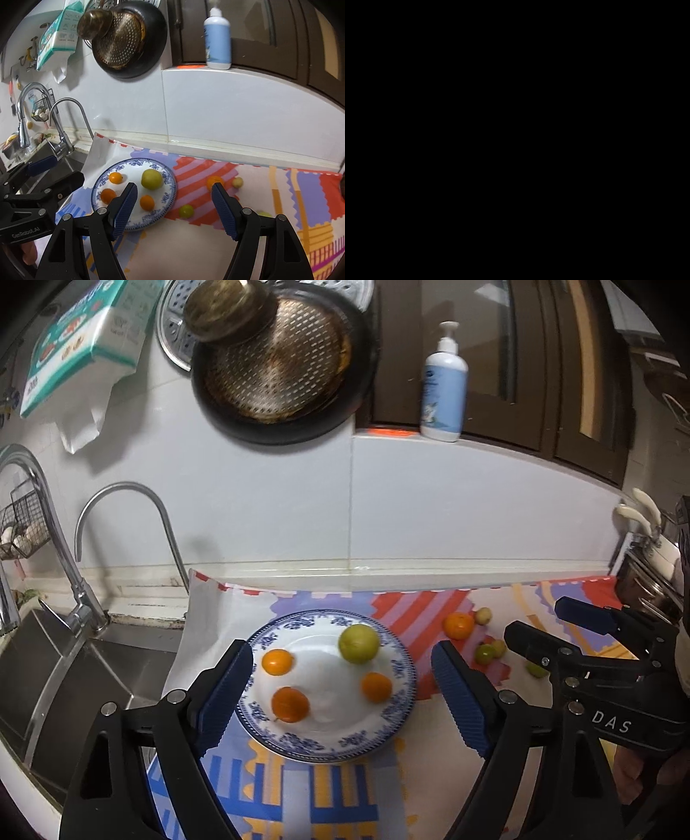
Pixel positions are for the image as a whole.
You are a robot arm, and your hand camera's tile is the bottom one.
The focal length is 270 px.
### Can you tell how far the strainer at [280, 362] is from the camera?
Around 211 millimetres

### How far away does the lotion bottle at [445, 383] sit from the point where this was shot?
Around 268 millimetres

### Please verify whether the lens is less than 100 millimetres from the blue-patterned white plate at [401, 663].
No

### Please report the distance between the lens and the spot at [526, 582].
Around 437 millimetres

### what depth is the orange fruit at [459, 626] at
Around 338 millimetres

### For this image, determine the depth of the spot at [434, 751].
Around 219 millimetres

### camera to the spot at [140, 689] distance pls
Around 277 millimetres

### how far between the orange fruit at [459, 626] and the spot at [275, 712]
Around 261 millimetres

